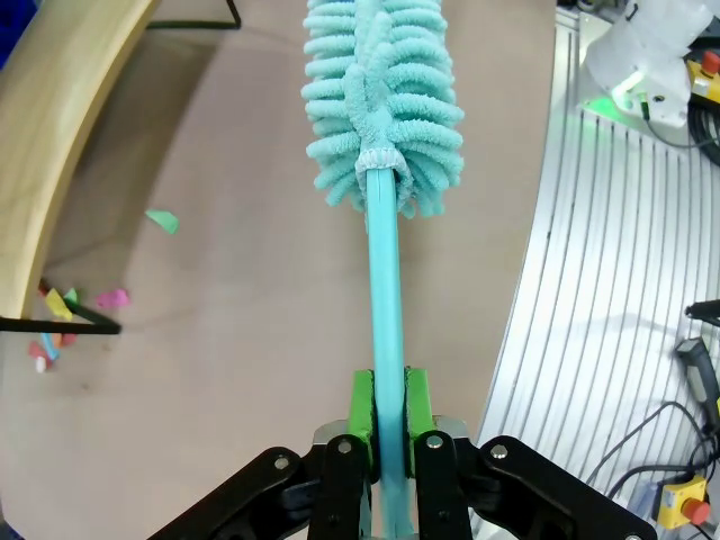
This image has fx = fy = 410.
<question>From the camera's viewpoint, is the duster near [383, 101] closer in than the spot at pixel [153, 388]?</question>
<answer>yes</answer>
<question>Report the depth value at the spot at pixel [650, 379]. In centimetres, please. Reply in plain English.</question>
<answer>The depth of the spot at pixel [650, 379] is 50.8cm.</answer>
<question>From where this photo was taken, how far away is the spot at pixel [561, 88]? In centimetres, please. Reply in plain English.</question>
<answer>The spot at pixel [561, 88] has a depth from the camera of 57.8cm.</answer>
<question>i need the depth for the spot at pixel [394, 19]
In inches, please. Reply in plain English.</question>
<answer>The distance from the camera to the spot at pixel [394, 19] is 5.4in.</answer>
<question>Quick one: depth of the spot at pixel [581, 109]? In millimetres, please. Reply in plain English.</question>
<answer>The distance from the camera to the spot at pixel [581, 109] is 571mm.</answer>
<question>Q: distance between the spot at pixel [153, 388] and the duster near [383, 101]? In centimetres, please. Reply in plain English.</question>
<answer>In the real scene, the spot at pixel [153, 388] and the duster near [383, 101] are separated by 39.0cm, point to point.</answer>
